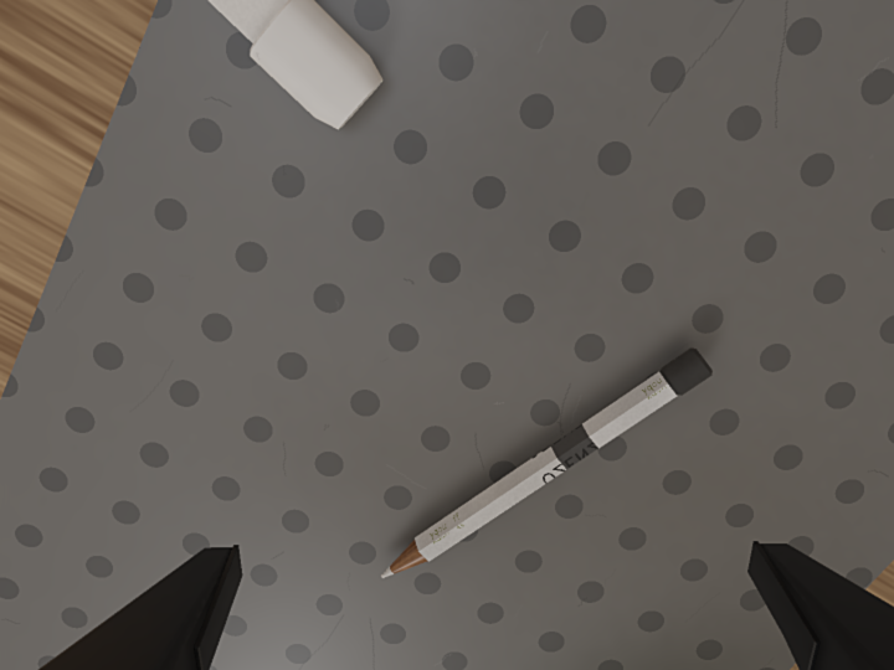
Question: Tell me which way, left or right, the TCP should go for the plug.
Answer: Left

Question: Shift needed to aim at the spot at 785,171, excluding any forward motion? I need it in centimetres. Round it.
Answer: Right by 8 centimetres and up by 5 centimetres

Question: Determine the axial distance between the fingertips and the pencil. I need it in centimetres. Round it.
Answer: 7 centimetres

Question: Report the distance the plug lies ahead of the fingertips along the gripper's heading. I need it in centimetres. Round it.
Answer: 7 centimetres

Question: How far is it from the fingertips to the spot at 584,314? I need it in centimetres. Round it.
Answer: 9 centimetres

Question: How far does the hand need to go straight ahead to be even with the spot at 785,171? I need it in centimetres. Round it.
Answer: 8 centimetres

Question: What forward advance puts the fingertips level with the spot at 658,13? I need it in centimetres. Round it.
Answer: 9 centimetres

